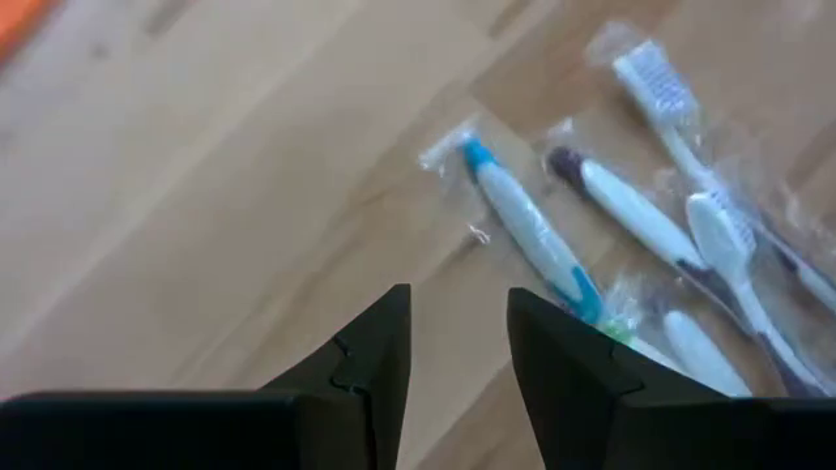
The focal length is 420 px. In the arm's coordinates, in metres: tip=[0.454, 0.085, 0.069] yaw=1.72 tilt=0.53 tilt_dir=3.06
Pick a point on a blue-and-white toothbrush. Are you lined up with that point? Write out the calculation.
Blue-and-white toothbrush: pixel (530, 235)
Spot straight below the gripper: (430, 312)
Error right in the picture ≈ 0.039 m
Error up in the picture ≈ 0.029 m
Picture right, in the arm's axes = (cos(yaw), sin(yaw)) = (cos(1.72), sin(1.72)) = (-0.149, 0.989)
Picture up, in the arm's axes = (-sin(yaw), cos(yaw)) = (-0.989, -0.149)
Move = error right · picture right + error up · picture up = 0.039 · (-0.149, 0.989) + 0.029 · (-0.989, -0.149) = (-0.034, 0.034) m
Target = tip + move = (0.454, 0.085) + (-0.034, 0.034) = (0.420, 0.119) m
Distance to move = √((-0.034)² + 0.034²) = 0.048 m
Lined up (within 0.02 m)? 0.048 ≥ 0.02, so no
